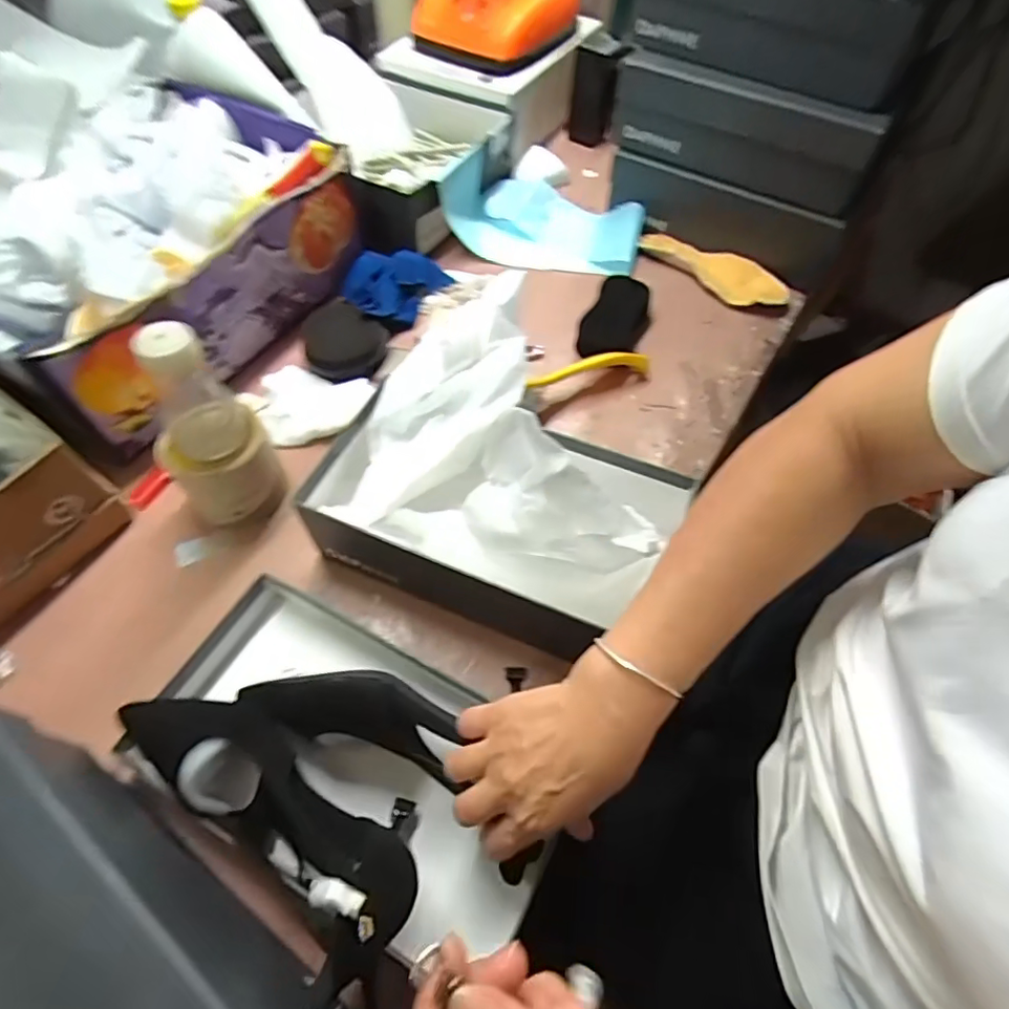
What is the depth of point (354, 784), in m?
0.379
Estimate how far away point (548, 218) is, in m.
0.732
